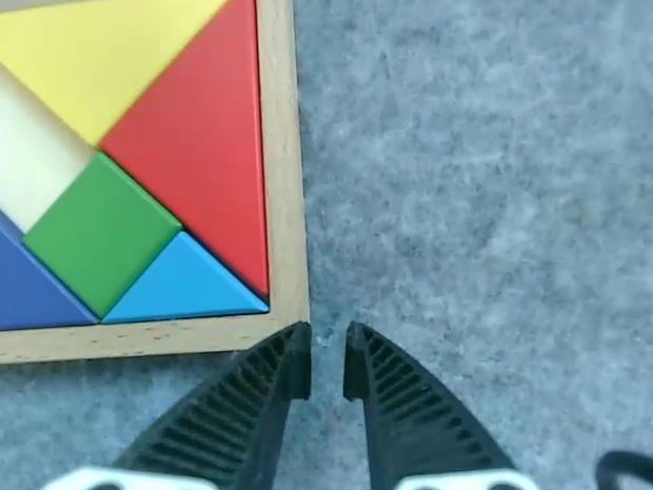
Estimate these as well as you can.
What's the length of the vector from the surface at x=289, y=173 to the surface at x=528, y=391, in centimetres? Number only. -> 9.2
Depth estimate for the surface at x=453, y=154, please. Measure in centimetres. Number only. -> 14.2
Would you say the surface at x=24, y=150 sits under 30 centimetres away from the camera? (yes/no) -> yes
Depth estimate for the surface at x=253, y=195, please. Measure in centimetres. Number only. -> 14.0
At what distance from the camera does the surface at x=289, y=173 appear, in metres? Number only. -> 0.141
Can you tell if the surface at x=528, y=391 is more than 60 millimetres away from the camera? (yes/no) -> yes
